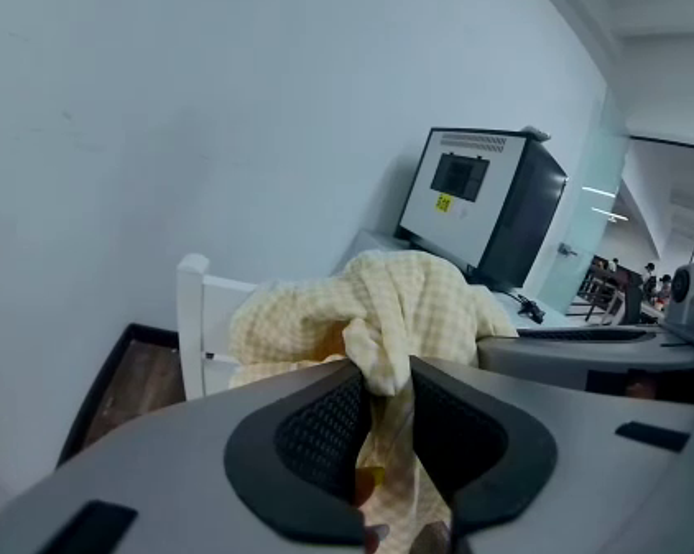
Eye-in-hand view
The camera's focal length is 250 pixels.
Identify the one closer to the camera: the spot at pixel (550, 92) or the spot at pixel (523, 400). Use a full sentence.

The nearer to the camera, of the spot at pixel (550, 92) and the spot at pixel (523, 400), is the spot at pixel (523, 400).

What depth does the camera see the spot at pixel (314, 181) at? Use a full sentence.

Along the camera's viewing axis, the spot at pixel (314, 181) is 90.7cm out.

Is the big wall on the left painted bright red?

No, the wall is a plain pale bluish white.

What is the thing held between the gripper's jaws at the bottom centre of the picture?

It is a piece of pale yellow and white checked fabric.

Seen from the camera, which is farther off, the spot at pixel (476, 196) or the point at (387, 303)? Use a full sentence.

Between the point at (387, 303) and the spot at pixel (476, 196), the one that lies farther from the camera is the spot at pixel (476, 196).

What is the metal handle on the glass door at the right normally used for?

Opening and closing the door

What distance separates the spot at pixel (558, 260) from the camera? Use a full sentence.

The depth of the spot at pixel (558, 260) is 152.0cm.

